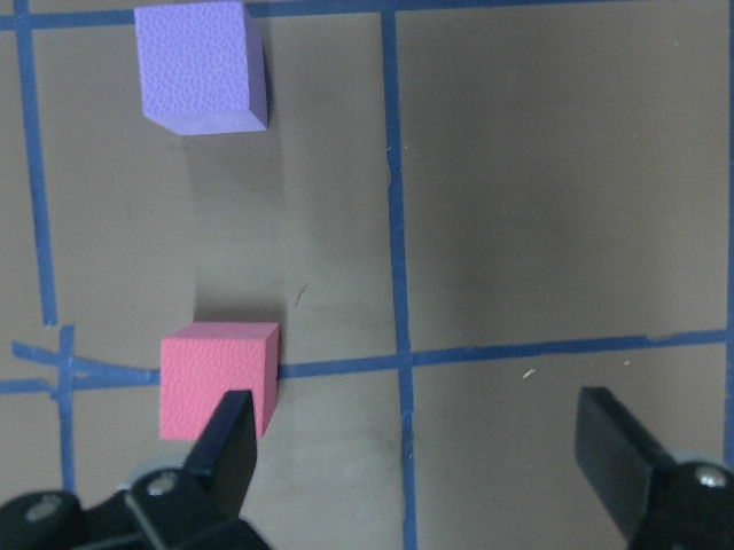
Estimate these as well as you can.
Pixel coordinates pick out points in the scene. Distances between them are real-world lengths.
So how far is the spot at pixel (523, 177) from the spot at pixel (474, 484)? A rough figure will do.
~22 centimetres.

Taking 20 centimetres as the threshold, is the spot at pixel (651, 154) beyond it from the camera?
Yes.

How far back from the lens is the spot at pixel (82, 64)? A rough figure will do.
~34 centimetres.

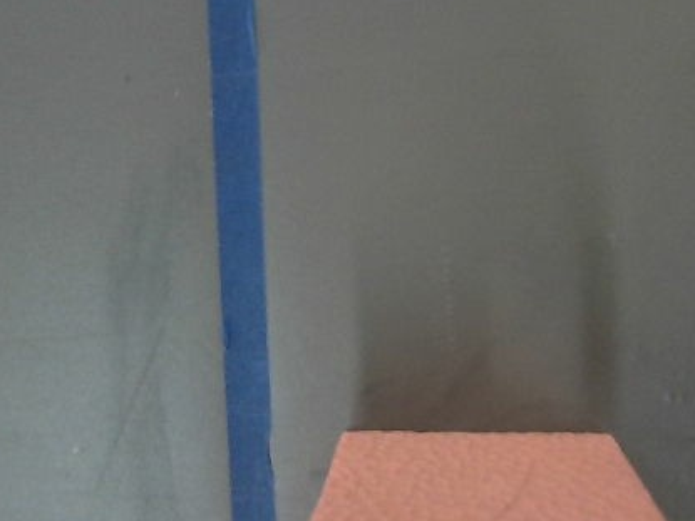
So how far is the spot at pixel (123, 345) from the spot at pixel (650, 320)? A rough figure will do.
~12 centimetres.

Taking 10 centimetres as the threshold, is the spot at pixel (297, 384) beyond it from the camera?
Yes.

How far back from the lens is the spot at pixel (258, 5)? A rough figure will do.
~17 centimetres.

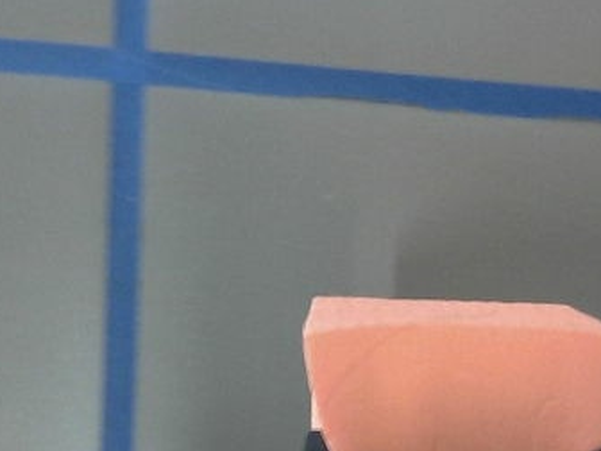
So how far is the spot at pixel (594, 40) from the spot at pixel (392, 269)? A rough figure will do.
~10 centimetres.

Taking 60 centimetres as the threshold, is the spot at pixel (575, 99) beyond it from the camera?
No.

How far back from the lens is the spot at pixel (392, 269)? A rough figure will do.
~27 centimetres.

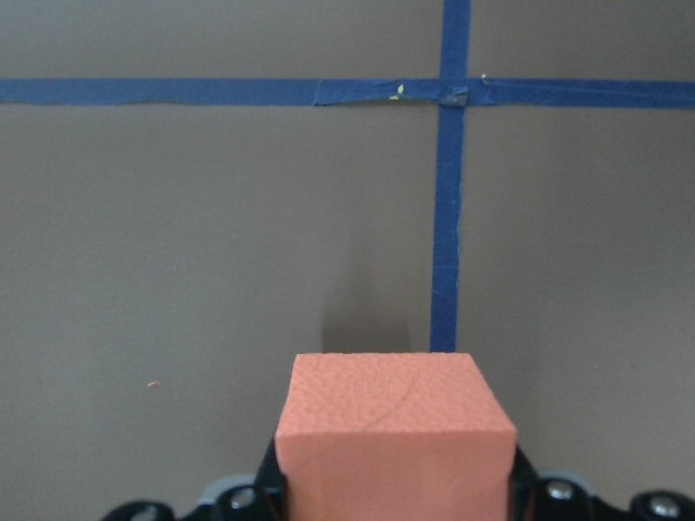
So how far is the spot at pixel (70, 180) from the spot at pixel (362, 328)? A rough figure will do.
~12 centimetres.

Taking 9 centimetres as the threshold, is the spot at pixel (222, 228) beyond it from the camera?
Yes.

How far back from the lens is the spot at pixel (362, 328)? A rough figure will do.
~19 centimetres.

